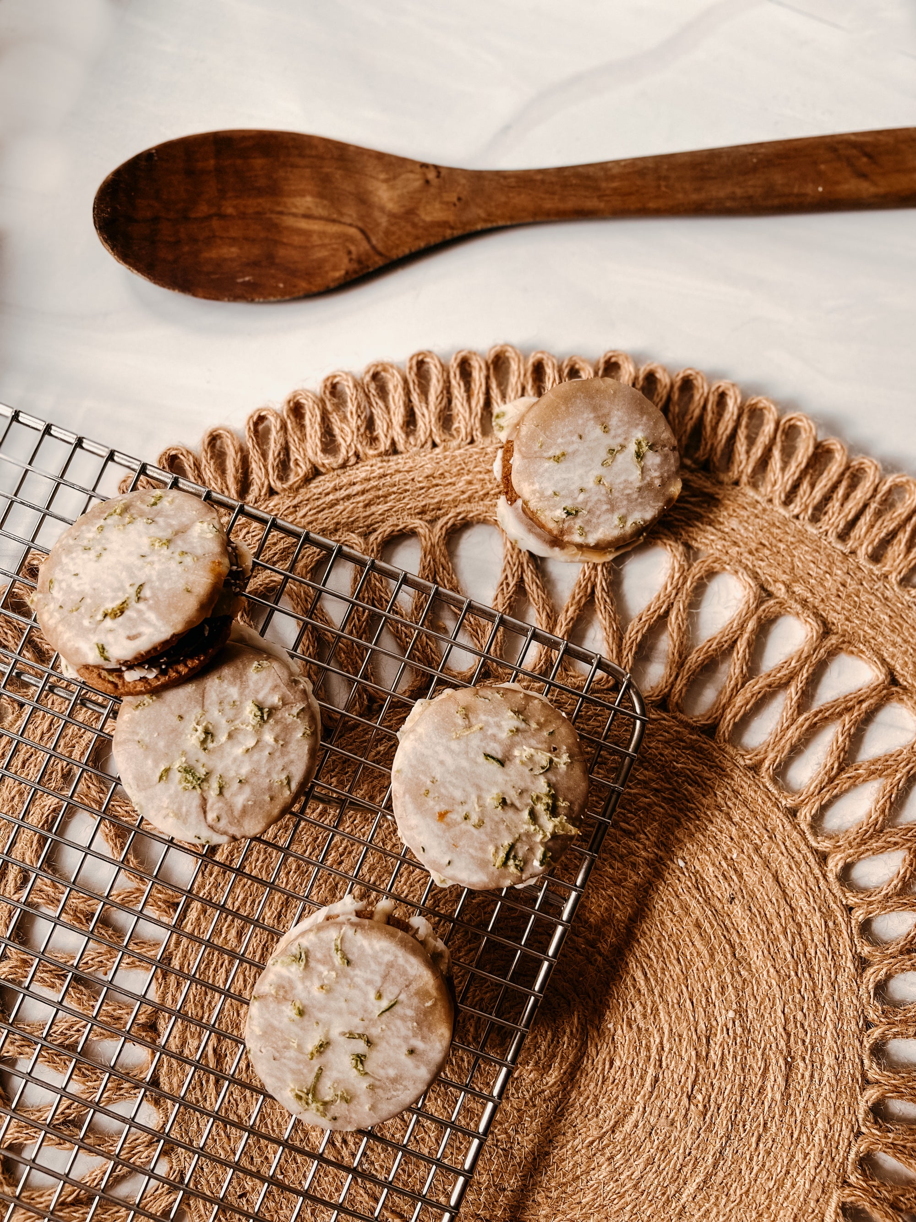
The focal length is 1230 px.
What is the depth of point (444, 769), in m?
0.274
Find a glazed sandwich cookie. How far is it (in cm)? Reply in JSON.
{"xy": [351, 1018], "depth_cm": 27.0}
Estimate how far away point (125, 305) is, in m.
0.329
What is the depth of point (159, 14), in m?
0.329
